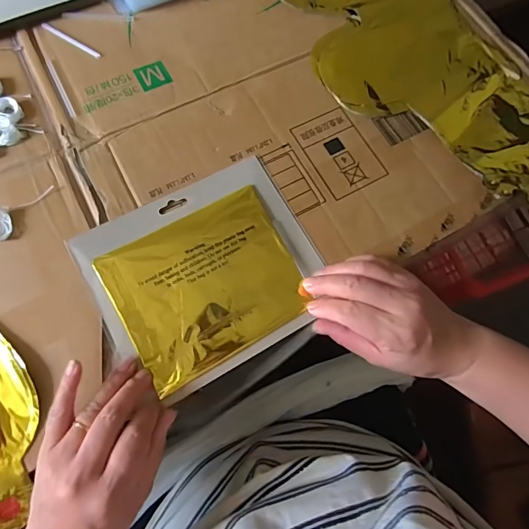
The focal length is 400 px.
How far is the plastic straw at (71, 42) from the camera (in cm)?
44.7
